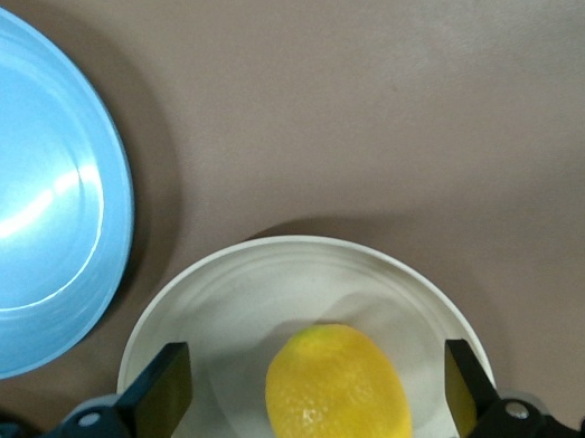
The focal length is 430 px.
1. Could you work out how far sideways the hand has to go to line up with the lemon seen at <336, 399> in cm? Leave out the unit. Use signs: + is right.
0.6
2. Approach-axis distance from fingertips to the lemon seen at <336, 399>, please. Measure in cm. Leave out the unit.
0.6
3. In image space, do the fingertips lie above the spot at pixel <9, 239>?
no
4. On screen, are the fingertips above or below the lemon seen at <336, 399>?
above
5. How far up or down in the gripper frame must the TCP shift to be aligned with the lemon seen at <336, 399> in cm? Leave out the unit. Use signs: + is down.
2.5
